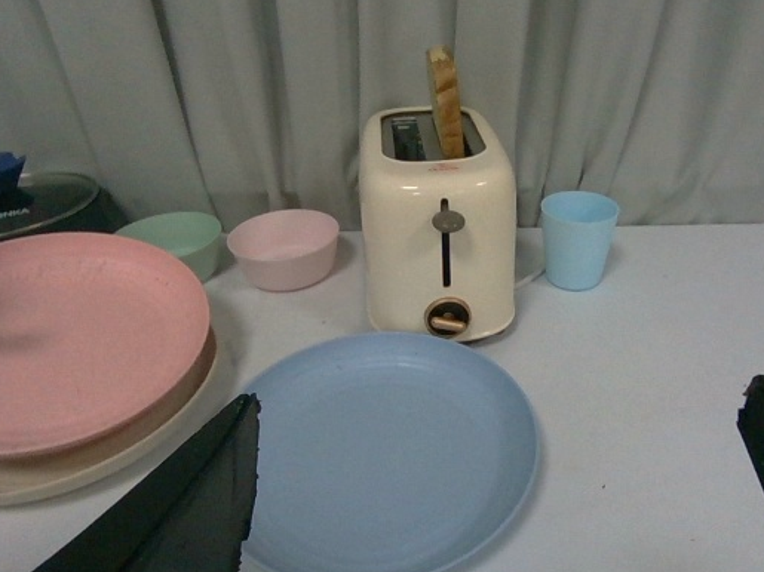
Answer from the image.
Before grasping the blue plate at (382, 452), what lateral and vertical alignment move is needed?
4.2 centimeters left and 25.8 centimeters down
How much do I need to move up or down, in my own frame, to center the gripper on the beige plate at (86, 458)?
24.7 centimeters down
How far forward along the gripper's axis does the beige plate at (86, 458) sit relative to the gripper's fingertips?
Roughly 20.5 centimeters
The beige plate at (86, 458) left of the gripper? Reply YES or NO.
YES
